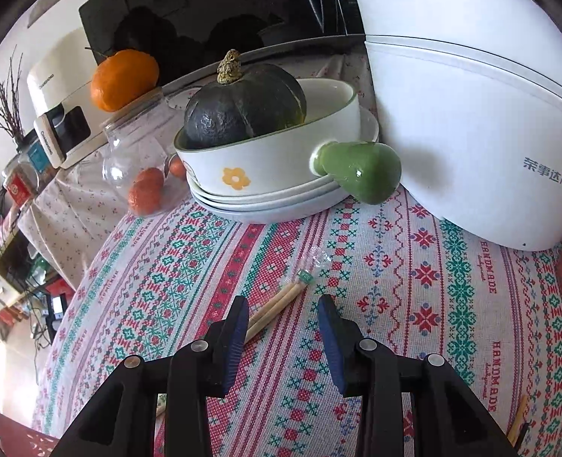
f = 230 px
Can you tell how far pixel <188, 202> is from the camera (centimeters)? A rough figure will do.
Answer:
23 centimeters
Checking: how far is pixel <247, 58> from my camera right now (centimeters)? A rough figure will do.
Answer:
28 centimeters
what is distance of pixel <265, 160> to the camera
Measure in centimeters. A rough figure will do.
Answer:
12 centimeters
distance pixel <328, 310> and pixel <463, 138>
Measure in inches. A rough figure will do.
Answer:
4 inches
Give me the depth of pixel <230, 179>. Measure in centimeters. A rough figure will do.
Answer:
13 centimeters
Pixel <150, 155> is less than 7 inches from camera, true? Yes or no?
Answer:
no
